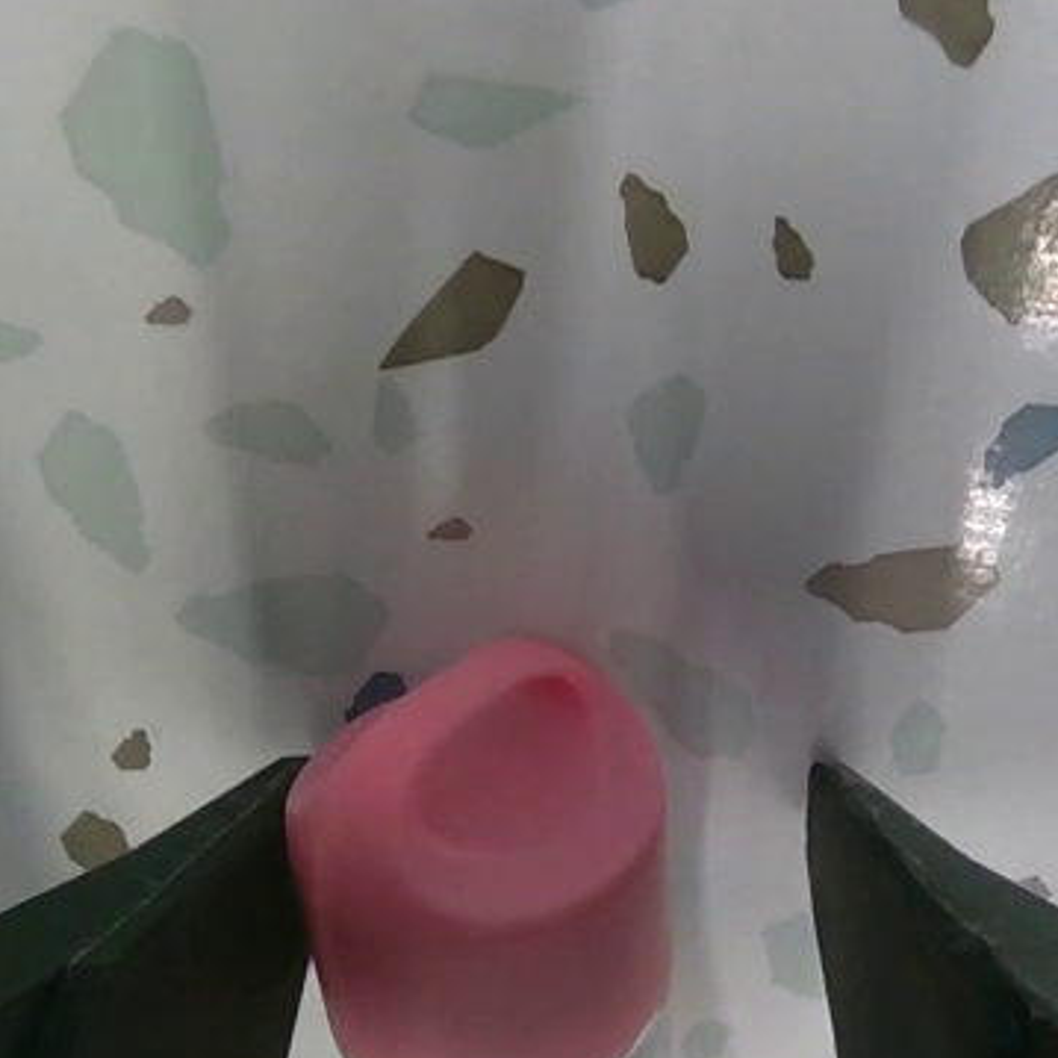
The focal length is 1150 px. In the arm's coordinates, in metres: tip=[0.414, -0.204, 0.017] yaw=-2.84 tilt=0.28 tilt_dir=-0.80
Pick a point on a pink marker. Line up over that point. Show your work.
Pink marker: at (475, 829)
Going straight down, the gripper lands at: (565, 776)
Error right in the picture ≈ -0.004 m
Error up in the picture ≈ 0.020 m (measured parallel to the ground, though from here the point appears below the landing spot)
Picture right, in the arm's axes = (cos(yaw), sin(yaw)) = (cos(-2.84), sin(-2.84)) = (-0.955, -0.297)
Picture up, in the arm's axes = (-sin(yaw), cos(yaw)) = (0.297, -0.955)
Move = error right · picture right + error up · picture up = -0.004 · (-0.955, -0.297) + 0.020 · (0.297, -0.955) = (0.010, -0.018) m
Goal = tip + move = (0.414, -0.204) + (0.010, -0.018) = (0.424, -0.222) m
Length of the move = √(0.010² + (-0.018)²) = 0.021 m
Already lined up (within 0.02 m)? 0.021 ≥ 0.02, so no
